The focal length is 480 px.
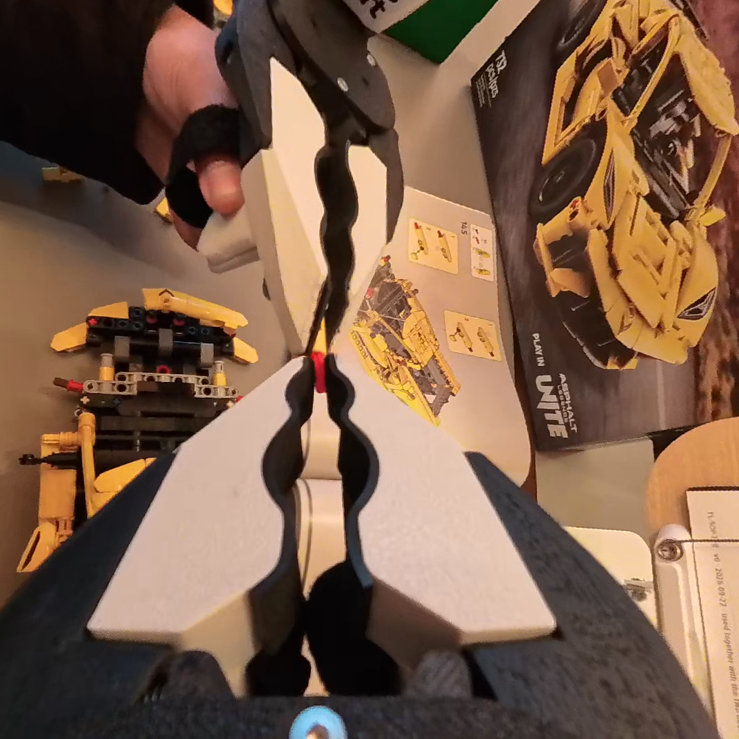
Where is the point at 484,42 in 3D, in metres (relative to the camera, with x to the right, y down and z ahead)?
(0.118, -0.347, 0.562)

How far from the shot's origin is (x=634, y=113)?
38.0 centimetres

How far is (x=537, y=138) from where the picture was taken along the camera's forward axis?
44.9 centimetres

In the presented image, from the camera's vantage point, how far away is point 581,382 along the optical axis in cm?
39.7

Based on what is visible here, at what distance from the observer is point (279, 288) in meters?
0.153

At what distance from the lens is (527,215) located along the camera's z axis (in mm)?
452

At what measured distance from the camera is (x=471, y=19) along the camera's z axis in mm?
471

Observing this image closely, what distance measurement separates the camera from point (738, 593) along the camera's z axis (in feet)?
0.845

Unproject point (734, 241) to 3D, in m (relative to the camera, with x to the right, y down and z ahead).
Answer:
(0.218, -0.075, 0.321)

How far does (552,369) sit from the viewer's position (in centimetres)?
42.0

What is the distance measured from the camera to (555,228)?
1.399 ft

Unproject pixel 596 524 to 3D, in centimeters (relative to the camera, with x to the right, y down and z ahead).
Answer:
(20.1, 14.3, 44.0)
